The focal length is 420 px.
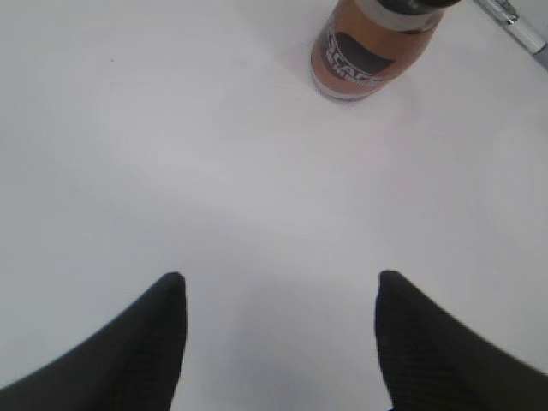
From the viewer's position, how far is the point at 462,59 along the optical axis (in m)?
0.32

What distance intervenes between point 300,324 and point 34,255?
7.21 inches

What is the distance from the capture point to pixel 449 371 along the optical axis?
7.5 cm

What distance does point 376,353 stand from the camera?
0.31 metres

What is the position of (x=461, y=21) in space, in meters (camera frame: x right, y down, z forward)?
(0.143, -0.130, 0.325)

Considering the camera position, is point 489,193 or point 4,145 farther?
point 489,193

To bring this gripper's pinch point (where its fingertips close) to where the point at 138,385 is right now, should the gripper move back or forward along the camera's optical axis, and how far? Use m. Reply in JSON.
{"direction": "back", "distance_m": 0.038}

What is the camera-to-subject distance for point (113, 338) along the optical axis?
3.27 inches

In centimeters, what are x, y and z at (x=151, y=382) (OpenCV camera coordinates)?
(-2.6, 4.1, 9.1)

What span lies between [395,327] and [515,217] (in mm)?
270

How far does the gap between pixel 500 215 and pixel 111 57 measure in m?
0.30

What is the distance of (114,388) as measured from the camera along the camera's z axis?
70 millimetres

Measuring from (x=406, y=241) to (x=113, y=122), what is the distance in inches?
8.81

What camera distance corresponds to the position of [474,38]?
12.84 inches

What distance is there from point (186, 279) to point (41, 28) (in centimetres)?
19.3

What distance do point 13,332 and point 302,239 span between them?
19.8 cm

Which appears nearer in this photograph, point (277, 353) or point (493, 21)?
point (277, 353)

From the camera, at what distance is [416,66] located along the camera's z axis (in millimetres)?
319

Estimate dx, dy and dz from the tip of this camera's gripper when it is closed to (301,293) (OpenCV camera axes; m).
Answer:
(0.017, 0.040, 0.179)

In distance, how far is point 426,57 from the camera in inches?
12.61

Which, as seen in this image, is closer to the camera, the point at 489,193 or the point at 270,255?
the point at 270,255

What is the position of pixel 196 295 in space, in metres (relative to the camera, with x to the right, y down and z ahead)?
(-0.053, 0.071, 0.289)

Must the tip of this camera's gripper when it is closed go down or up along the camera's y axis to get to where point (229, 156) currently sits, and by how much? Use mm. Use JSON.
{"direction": "up", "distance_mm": 57}

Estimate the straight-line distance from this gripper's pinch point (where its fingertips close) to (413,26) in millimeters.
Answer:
152

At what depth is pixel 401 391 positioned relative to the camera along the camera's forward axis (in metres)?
0.10
